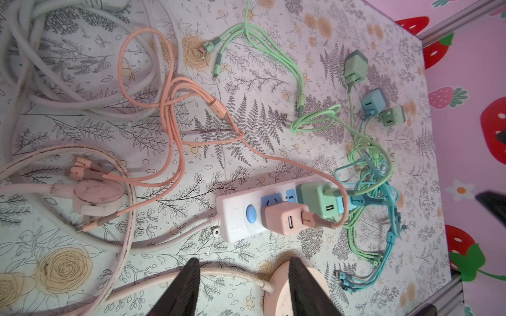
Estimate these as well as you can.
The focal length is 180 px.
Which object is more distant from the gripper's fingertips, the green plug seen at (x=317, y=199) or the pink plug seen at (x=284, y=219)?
The green plug
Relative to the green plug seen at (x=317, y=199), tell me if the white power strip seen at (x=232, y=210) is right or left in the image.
Left
